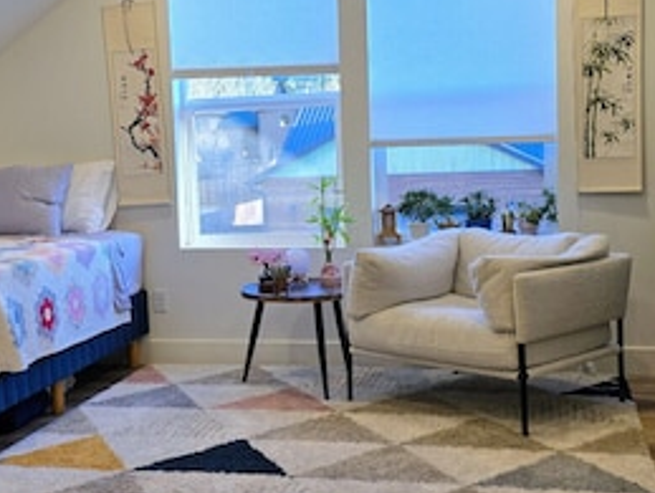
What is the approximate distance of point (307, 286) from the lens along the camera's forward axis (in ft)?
15.8

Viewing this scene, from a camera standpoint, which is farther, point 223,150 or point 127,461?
point 223,150

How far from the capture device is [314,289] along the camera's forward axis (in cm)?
476

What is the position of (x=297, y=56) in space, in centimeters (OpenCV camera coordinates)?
(-16, -98, 537)

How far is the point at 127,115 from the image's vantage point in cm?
546

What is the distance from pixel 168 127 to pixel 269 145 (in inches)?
21.2

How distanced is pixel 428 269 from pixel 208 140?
4.93 ft

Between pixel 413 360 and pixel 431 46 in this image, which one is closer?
pixel 413 360

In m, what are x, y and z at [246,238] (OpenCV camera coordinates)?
(-0.44, -0.04, 5.55)

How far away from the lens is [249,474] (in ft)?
12.0

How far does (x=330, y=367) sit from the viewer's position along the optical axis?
5302 millimetres

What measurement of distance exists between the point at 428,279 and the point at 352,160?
897 millimetres

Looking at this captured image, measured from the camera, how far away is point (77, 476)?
3.67 metres

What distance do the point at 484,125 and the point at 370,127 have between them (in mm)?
568

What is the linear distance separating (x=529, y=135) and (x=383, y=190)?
787 mm

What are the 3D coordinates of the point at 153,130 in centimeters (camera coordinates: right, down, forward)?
(-92, -61, 543)

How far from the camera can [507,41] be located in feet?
17.0

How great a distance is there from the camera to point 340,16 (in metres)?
5.27

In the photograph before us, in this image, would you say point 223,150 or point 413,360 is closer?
point 413,360

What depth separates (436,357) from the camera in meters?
4.31

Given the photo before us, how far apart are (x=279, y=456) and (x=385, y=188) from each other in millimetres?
1949
